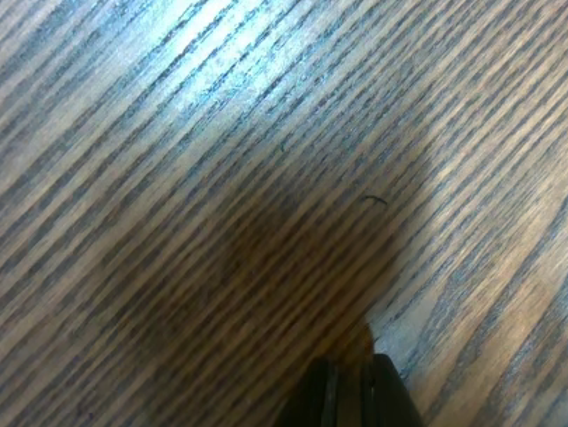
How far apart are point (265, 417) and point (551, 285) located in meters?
0.07

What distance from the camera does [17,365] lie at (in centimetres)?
9.4

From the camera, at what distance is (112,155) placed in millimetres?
90

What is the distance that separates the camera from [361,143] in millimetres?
92

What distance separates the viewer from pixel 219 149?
0.298 feet

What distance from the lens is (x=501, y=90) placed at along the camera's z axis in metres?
0.09

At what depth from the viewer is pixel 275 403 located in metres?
0.10

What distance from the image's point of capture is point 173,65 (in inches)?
3.49

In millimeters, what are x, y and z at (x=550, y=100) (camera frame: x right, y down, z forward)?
(58, -25, 92)

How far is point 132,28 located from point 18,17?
0.062ft

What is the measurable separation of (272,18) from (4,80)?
4.9 centimetres

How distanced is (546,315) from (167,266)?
0.08m

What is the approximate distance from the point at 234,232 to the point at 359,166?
0.03 meters

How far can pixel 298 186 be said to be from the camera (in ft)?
0.30

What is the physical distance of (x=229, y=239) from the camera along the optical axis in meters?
0.09

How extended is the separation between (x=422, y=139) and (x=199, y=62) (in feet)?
0.15

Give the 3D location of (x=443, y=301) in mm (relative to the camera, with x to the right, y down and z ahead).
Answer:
(35, 19, 96)

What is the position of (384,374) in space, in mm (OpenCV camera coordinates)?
(18, 29, 80)
